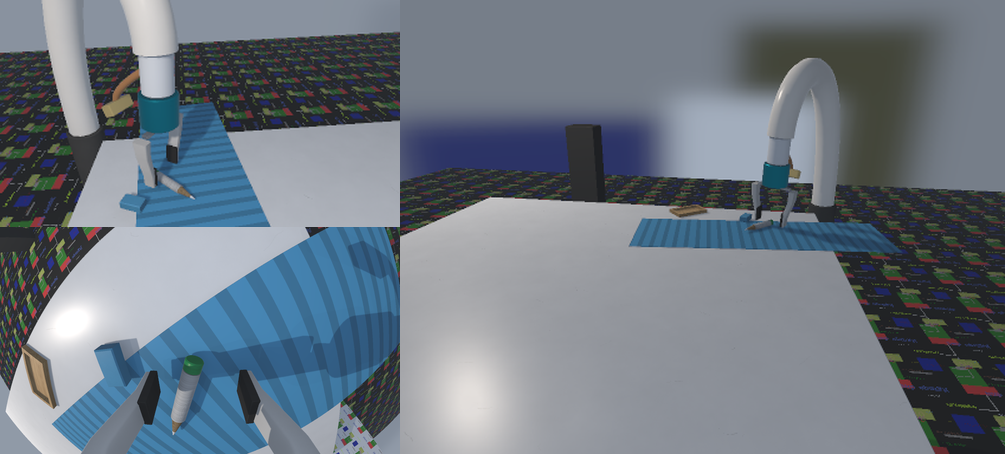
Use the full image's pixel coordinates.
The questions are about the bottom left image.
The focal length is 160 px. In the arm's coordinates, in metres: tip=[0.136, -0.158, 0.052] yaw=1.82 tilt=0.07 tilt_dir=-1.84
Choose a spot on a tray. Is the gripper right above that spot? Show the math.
Tray: at (37, 376)
Where the gripper would land: (198, 379)
Gap right in the image: about -0.275 m
Gap up in the image: about -0.033 m
Image right, in the arm's axes = (cos(yaw), sin(yaw)) = (cos(1.82), sin(1.82)) = (-0.247, 0.969)
Image up, in the arm's axes = (-sin(yaw), cos(yaw)) = (-0.969, -0.247)
Move = gap right * image right + gap up * image up = -0.275 * (-0.247, 0.969) + (-0.033) * (-0.969, -0.247) = (0.100, -0.258) m
Target = tip + move = (0.136, -0.158) + (0.100, -0.258) = (0.236, -0.416) m
Distance to move = sqrt(0.100^2 + (-0.258)^2) = 0.277 m
Lined up (within 0.02 m)? 0.277 >= 0.02, so no
